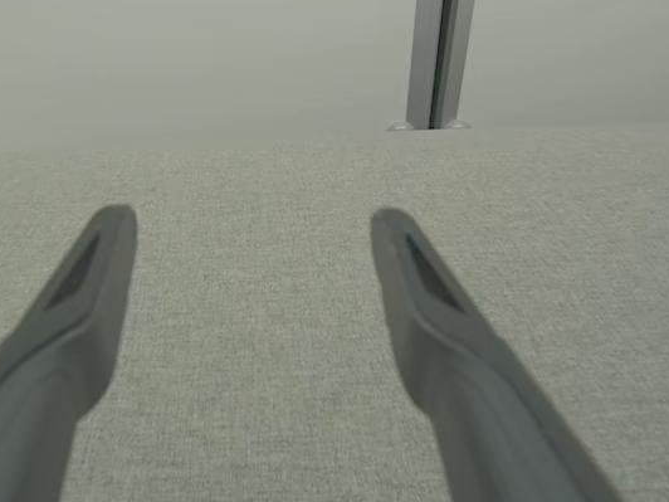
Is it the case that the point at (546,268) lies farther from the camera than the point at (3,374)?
yes
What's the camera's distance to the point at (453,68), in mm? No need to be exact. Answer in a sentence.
The point at (453,68) sits 737 millimetres from the camera.
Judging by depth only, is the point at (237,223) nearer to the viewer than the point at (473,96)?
yes
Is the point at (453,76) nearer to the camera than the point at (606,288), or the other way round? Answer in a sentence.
Looking at the point at (606,288) and the point at (453,76), what sits nearer the lens is the point at (606,288).
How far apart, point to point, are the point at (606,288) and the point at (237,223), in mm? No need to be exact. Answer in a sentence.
A straight line from the point at (606,288) to the point at (237,223) would be 192 millimetres long.
